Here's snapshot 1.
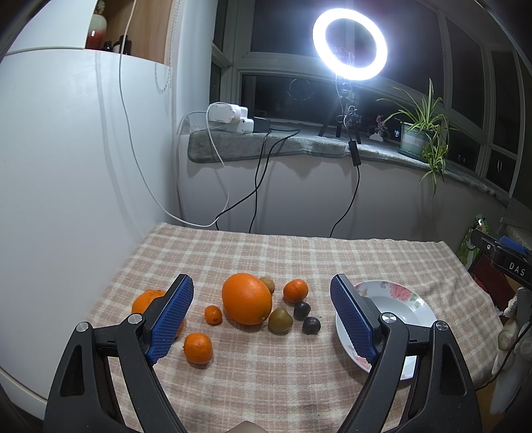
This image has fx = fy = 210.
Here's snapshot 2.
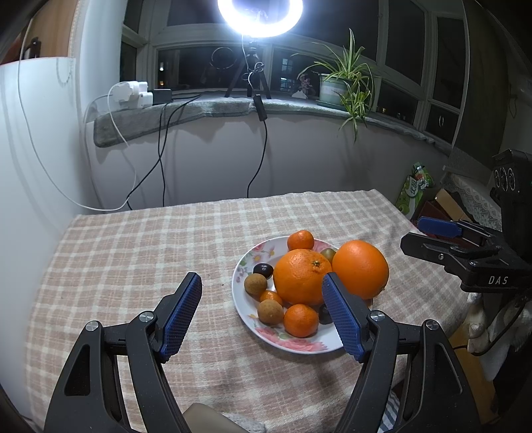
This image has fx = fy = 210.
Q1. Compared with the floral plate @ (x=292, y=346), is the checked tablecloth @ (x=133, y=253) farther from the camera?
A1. yep

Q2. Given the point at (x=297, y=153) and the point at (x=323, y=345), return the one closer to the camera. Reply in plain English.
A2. the point at (x=323, y=345)

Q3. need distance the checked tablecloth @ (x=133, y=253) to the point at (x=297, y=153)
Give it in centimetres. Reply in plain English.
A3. Close to 49.6cm.

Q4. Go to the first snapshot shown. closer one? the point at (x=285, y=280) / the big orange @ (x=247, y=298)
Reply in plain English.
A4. Looks like the big orange @ (x=247, y=298).

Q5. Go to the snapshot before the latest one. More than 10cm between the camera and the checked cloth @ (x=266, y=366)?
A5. yep

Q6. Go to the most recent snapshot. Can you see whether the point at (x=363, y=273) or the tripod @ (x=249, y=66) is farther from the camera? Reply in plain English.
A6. The farther one is the tripod @ (x=249, y=66).

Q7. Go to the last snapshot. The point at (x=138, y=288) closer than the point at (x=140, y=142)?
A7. yep

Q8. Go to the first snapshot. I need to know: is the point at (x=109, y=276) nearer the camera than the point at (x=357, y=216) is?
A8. yep

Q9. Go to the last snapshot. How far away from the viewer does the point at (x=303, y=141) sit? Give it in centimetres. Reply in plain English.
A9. 55.3cm, roughly.

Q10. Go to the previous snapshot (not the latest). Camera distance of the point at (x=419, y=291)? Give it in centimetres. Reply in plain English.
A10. 28.9cm from the camera.

